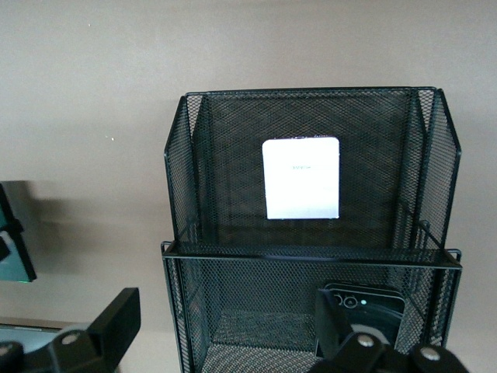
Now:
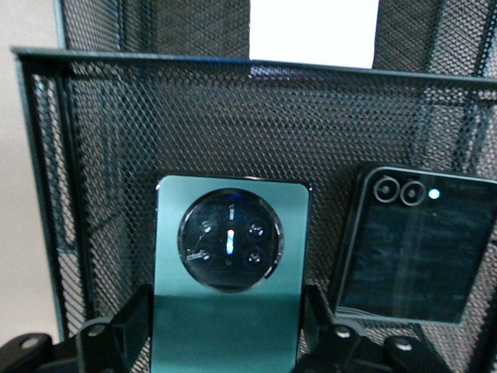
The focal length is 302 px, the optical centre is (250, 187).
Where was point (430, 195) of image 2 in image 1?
[361, 302]
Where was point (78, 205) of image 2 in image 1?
[183, 297]
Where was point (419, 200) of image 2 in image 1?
[354, 305]
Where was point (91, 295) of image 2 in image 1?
[189, 337]
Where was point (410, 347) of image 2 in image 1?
on the gripper
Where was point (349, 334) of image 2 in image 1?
on the gripper
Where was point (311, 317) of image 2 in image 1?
on the gripper
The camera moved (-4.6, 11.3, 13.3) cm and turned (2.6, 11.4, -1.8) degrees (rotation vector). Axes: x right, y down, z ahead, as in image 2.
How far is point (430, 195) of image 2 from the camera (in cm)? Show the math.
In image 1: (361, 302)
Lens distortion: small
With the camera's turn undone = (361, 302) rotated by (-2.6, -11.4, 1.8) degrees = (294, 314)
Shift in x = 294 - 430 = -136 px
Pixels from centre = 294 - 250 = 44 px
Depth = (focal length × move right - pixels from centre × move ahead) / shift = (302 × (-4.6) - 44 × 13.3) / (-136) = (-1389.2 - 585.2) / (-136) = -1974.4 / (-136) = 14.5 cm
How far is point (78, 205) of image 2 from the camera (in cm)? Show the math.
In image 1: (183, 297)
Lens distortion: small
With the camera's turn undone = (183, 297) rotated by (-2.6, -11.4, 1.8) degrees = (110, 318)
Shift in y = 318 - 205 = 113 px
Pixels from centre = 318 - 187 = 131 px
Depth = (focal length × move down - pixels from centre × move ahead) / shift = (302 × 11.3 - 131 × 13.3) / 113 = (3412.6 - 1742.3) / 113 = 1670.3 / 113 = 14.8 cm
